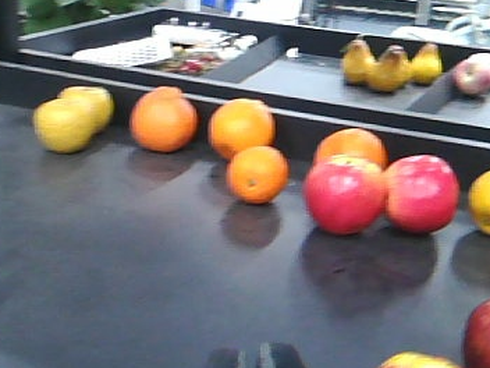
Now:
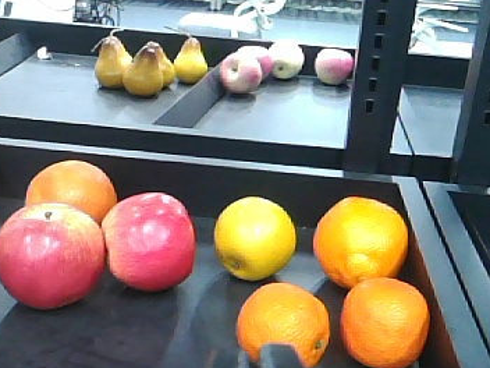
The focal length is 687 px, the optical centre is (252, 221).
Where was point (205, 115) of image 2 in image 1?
[440, 110]
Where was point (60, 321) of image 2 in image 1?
[348, 243]
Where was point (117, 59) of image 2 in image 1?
[363, 59]
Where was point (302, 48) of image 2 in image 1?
out of view
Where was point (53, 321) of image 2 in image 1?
[343, 242]
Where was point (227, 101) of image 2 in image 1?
[459, 101]
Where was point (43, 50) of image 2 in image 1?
[294, 51]
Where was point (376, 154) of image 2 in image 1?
out of view
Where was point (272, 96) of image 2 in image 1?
out of view
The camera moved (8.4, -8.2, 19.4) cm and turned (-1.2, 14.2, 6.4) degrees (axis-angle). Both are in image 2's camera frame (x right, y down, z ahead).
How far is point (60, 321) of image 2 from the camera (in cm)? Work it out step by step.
In image 1: (348, 243)
Lens distortion: small
Corrected for the turn = (348, 243) rotated by (1.2, -14.2, -6.4) degrees = (178, 227)
Disparity in x = 178 − 60 = 118 px
Pixels from centre = 178 − 252 = -74 px
Depth = (focal length × move right − pixels from centre × move ahead) ÷ disparity = (687 × 8.4 − (-74) × 19.4) ÷ 118 = (5770.8 − (-1435.6)) ÷ 118 = 7206.4 ÷ 118 = 61.1 cm
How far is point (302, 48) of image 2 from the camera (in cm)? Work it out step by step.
In image 1: out of view, so can't triangulate
Depth ≈ 156.4 cm
